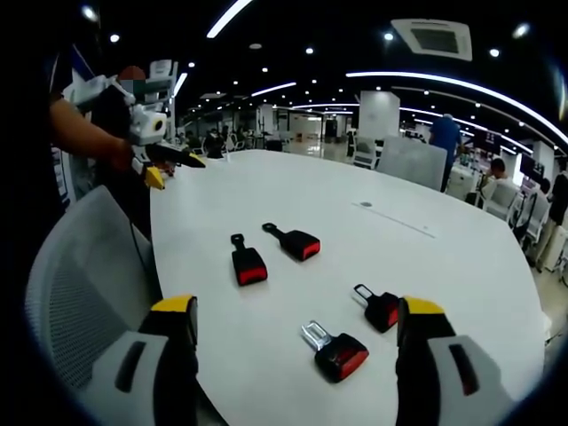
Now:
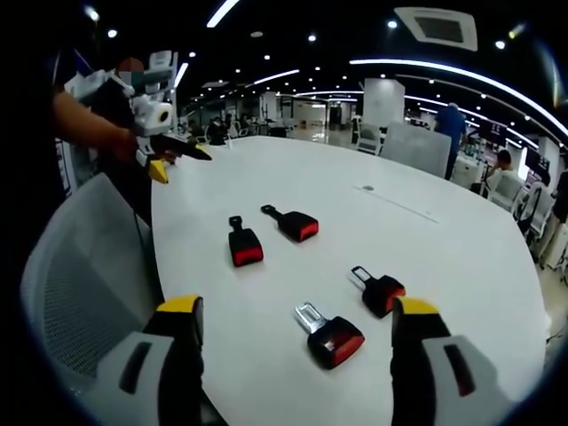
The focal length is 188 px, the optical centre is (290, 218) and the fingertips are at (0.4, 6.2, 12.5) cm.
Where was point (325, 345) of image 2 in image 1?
[332, 360]
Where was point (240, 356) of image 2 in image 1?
[248, 372]
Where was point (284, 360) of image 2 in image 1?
[291, 375]
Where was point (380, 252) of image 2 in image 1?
[381, 268]
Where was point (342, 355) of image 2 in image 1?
[348, 369]
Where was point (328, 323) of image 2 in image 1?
[334, 340]
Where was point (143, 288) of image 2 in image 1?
[144, 307]
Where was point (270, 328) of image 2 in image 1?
[277, 346]
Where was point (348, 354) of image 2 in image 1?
[353, 368]
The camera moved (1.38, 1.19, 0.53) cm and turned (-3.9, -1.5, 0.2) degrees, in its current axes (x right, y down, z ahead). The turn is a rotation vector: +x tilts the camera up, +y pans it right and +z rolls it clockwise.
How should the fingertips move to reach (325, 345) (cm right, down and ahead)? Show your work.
In image 1: (332, 360)
Lens distortion: too large to triangulate
Estimated depth ~ 15.3 cm
Right of the camera ~ 3.4 cm
Down from the camera ~ 12.6 cm
From the fingertips = (right, down, depth) - fingertips = (3.4, 12.6, 15.3) - (0.4, 6.2, 12.5) = (3.0, 6.4, 2.8) cm
Between the fingers? no
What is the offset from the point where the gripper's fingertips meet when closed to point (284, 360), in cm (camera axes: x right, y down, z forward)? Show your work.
In image 1: (291, 375)
Lens distortion: too large to triangulate
Estimated depth ~ 15.9 cm
Right of the camera ~ -0.6 cm
Down from the camera ~ 15.3 cm
From the fingertips = (right, down, depth) - fingertips = (-0.6, 15.3, 15.9) - (0.4, 6.2, 12.5) = (-1.0, 9.1, 3.4) cm
Between the fingers? no
